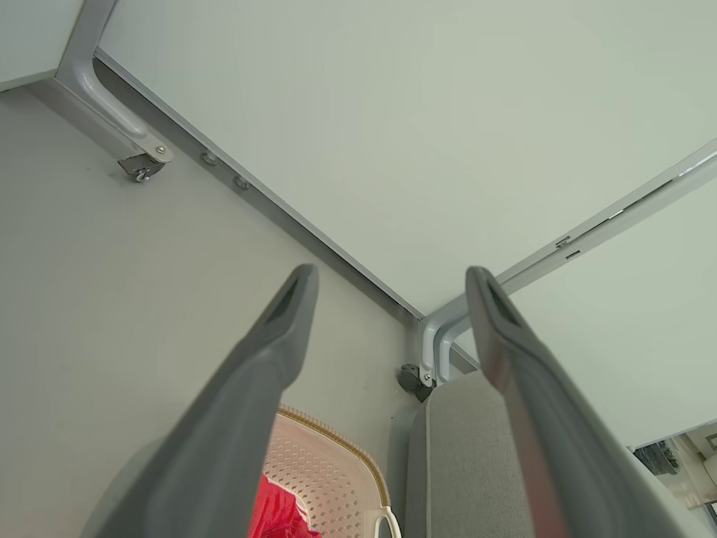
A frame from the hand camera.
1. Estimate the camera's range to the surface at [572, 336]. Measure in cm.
Around 98.7 centimeters
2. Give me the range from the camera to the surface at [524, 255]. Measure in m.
Around 0.852 meters
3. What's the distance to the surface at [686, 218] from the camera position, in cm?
Around 74.4 centimeters
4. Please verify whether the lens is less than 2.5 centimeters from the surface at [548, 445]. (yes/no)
No
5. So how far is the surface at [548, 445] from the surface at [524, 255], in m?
Around 0.873 meters
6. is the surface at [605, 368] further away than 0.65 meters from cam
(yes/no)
Yes
